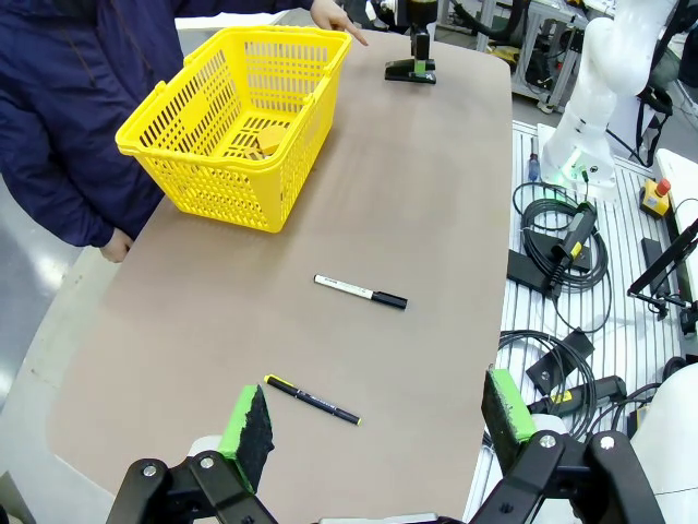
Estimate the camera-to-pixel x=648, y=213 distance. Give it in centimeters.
Approximately 83.6 cm.
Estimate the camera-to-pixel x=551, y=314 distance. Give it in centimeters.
Approximately 69.6 cm.
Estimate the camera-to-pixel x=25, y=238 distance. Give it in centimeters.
Approximately 172.5 cm.
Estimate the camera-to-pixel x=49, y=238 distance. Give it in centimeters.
Approximately 172.1 cm.
